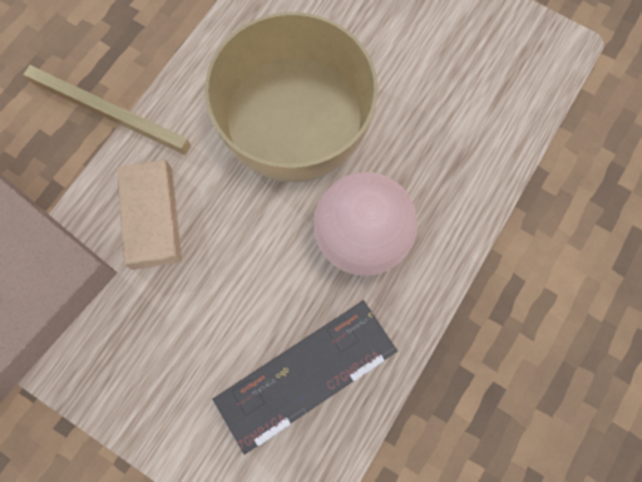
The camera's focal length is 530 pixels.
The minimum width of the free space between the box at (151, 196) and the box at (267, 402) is 95 mm.
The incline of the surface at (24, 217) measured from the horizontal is 0°.
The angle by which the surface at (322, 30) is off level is 87°.
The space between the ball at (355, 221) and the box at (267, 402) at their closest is 16 mm.
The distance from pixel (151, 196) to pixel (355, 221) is 153 mm.
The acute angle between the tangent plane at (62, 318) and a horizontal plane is 90°.
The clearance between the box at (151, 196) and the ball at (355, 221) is 98 mm.
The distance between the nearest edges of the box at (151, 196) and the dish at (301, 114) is 43 mm.
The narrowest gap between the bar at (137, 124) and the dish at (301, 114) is 25 mm.
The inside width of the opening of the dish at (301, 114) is 114 mm.
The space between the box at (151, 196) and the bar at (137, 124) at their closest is 14 mm.
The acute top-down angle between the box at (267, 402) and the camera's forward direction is 56°.
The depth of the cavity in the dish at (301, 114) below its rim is 44 mm.
